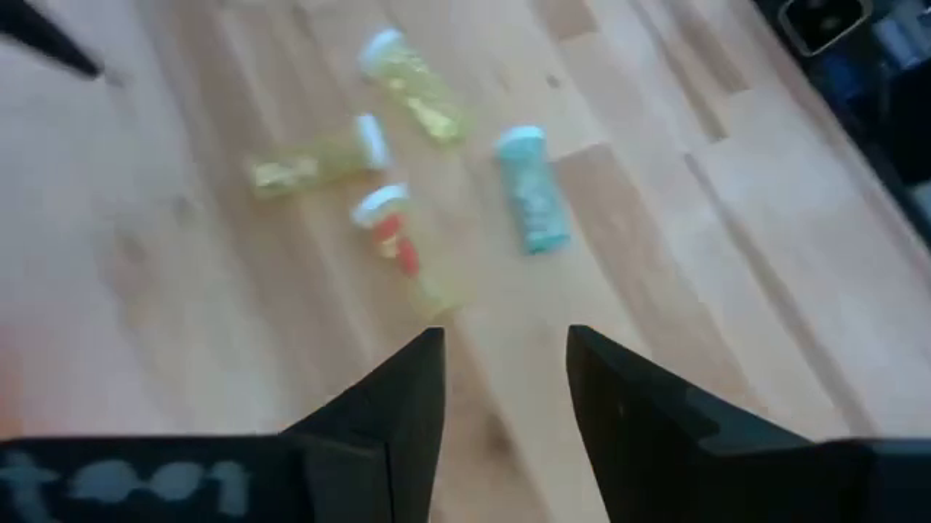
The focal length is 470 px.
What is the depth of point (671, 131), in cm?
29.7
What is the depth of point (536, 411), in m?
0.23
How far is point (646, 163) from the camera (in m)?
0.28
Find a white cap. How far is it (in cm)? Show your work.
Pixel: (370, 130)
Edge pixels: (365, 115), (382, 169)
Size in the image = √((382 - 365)² + (169 - 115)²) = 57 px
True size ≈ 2.6 cm
Distance = focal length · true size / size in the image = 470 · 2.6 / 57 = 21.4 cm
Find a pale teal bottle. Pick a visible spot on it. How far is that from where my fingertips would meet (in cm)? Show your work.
Where the fingertips would meet: pixel (512, 348), depth ≈ 11.0 cm
Pale teal bottle: pixel (534, 195), depth ≈ 24.4 cm
Forward = object depth - fingertip depth = 24.4 - 11.0 = 13.4 cm
Right of the fingertips ≈ 2.4 cm
Down from the fingertips ≈ -5.6 cm
Total distance = √(forward² + right² + down²) = √(13.4² + 2.4² + (-5.6)²) = 14.7 cm
